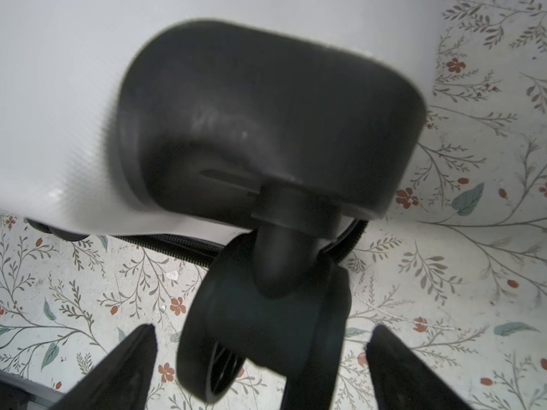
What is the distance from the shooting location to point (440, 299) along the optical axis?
0.233 meters

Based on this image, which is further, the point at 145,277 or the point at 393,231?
the point at 145,277

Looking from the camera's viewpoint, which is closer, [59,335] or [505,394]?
[505,394]

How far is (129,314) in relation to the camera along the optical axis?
279mm

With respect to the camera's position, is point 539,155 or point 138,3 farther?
point 539,155

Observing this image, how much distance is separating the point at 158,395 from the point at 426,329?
0.881 ft

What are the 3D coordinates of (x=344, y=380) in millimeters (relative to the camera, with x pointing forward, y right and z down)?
(241, 64, 148)

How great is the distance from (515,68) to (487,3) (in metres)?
0.065

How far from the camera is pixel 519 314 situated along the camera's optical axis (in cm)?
22.3

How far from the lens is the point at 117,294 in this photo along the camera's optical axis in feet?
0.930

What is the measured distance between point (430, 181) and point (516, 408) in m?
0.180

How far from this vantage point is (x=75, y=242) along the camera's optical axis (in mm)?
297

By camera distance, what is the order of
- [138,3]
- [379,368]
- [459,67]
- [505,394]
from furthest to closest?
[459,67] → [505,394] → [379,368] → [138,3]

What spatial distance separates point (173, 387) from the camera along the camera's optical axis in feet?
0.872

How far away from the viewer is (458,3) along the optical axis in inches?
9.74

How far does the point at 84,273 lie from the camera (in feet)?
0.959

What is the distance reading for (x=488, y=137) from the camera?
235mm

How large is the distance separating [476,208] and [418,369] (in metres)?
0.212

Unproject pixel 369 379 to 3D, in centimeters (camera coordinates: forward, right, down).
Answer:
(23.8, 8.4, 14.5)

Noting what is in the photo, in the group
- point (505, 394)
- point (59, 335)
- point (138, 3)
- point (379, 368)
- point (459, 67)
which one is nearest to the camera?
point (138, 3)

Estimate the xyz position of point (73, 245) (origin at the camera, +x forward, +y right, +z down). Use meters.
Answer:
(0.298, -0.240, 0.046)

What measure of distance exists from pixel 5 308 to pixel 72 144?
401 millimetres

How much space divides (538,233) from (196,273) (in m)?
0.309
